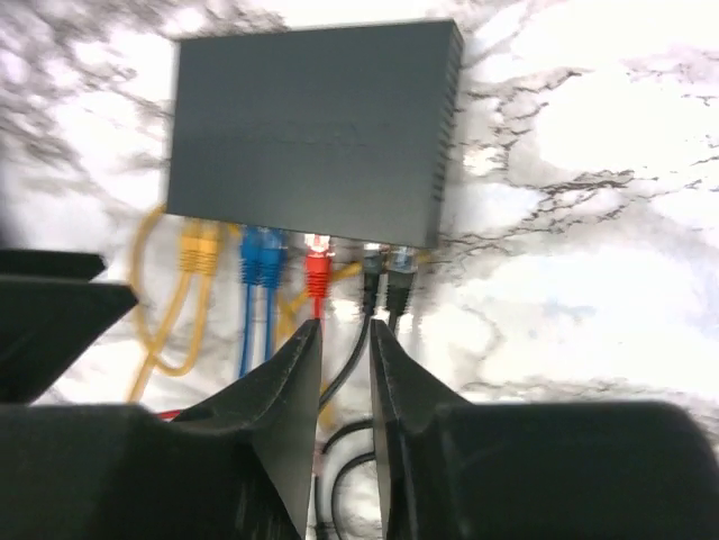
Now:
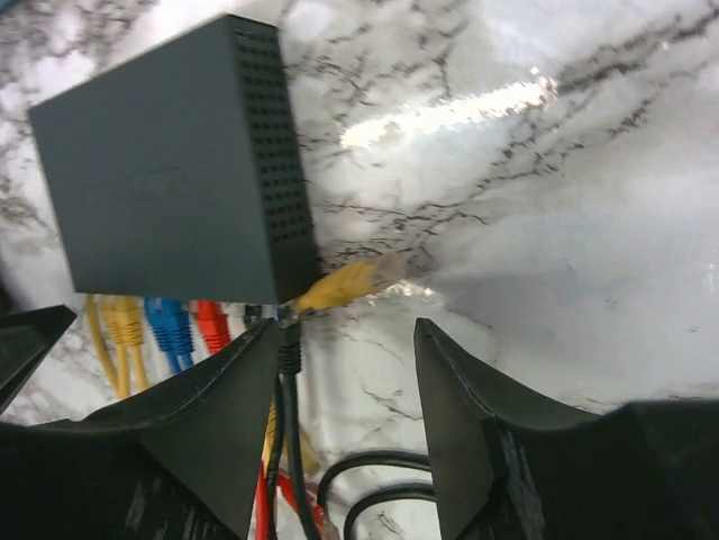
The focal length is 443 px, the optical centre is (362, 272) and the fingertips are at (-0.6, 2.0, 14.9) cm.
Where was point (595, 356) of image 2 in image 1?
[559, 352]
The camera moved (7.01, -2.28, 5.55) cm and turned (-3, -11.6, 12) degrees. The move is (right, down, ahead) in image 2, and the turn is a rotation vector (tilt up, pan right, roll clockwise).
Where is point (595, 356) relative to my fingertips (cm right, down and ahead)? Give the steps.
Same point in image 1: (559, 352)
Lens distortion: small
Without the rotation = (559, 352) rotated by (3, 11.6, -12) degrees = (689, 279)
Shift in x = 689 - 595 = 94 px
Pixels from centre = 689 - 362 = 327 px
Depth = (focal length × move right - pixels from centre × move ahead) / shift = (443 × 7.01 - 327 × 5.55) / 94 = (3105.43 - 1814.85) / 94 = 1290.58 / 94 = 13.7 cm
Right of the camera = (x - centre x) × depth / focal length = (595 - 362) × 13.7 / 443 = 7.2 cm
Down from the camera = (y - centre y) × depth / focal length = (356 - 272) × 13.7 / 443 = 2.6 cm
Offset = (right, down, depth) - fingertips = (7.2, 2.6, 13.7) - (-0.6, 2.0, 14.9) = (7.8, 0.6, -1.2) cm
Between the fingers? no
